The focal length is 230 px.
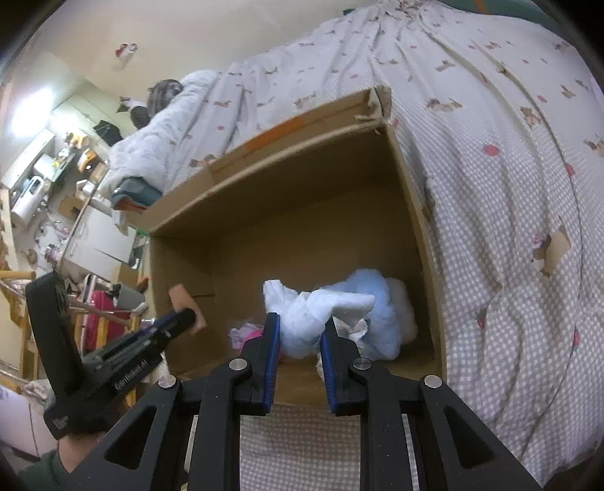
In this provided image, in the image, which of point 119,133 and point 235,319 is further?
point 119,133

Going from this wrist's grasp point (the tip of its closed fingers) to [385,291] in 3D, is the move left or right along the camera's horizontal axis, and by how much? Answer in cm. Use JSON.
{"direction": "right", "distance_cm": 6.4}

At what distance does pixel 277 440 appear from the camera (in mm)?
214

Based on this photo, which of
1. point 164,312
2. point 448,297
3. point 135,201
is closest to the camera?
point 448,297

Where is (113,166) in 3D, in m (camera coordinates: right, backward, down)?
(-0.623, -0.539, -0.319)

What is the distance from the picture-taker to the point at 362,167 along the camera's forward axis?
0.186 meters

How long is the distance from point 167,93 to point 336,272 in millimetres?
1152

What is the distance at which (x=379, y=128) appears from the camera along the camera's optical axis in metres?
0.131

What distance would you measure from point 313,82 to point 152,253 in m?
0.585

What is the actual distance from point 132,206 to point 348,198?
0.574 m

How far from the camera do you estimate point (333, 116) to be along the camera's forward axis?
0.278 metres

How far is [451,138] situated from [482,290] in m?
0.199

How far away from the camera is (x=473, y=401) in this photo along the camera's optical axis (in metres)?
0.125

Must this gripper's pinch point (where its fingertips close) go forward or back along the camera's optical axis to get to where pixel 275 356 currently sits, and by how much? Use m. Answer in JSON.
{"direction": "back", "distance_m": 0.040}

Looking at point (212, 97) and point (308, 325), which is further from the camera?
point (212, 97)

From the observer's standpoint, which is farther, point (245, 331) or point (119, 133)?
point (119, 133)

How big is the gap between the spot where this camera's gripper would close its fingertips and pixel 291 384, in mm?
100

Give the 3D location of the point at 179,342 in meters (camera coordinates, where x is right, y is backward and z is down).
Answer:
(-0.153, -0.253, 0.102)

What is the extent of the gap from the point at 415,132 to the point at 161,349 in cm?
39.4

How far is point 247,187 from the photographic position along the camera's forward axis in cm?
19.4

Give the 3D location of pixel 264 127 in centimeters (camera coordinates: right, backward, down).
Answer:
(-9.4, -53.5, -35.3)

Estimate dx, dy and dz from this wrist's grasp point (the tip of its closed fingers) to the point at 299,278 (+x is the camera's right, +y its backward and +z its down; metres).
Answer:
(-0.001, -0.136, -0.017)

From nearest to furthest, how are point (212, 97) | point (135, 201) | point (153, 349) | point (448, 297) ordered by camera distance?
point (153, 349), point (448, 297), point (135, 201), point (212, 97)

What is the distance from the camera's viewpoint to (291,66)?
649 mm

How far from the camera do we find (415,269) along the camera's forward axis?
0.679 ft

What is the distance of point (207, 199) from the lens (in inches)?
7.92

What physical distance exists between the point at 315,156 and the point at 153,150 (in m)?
0.653
